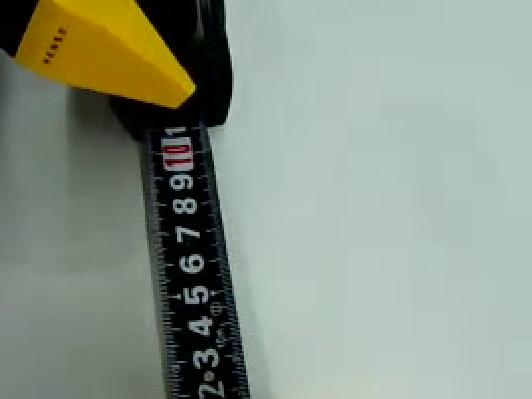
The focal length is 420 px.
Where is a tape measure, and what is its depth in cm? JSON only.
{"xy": [209, 398], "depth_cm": 11.3}
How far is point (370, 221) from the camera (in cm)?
14.4
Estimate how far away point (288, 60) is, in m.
0.168
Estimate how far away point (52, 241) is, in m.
0.149
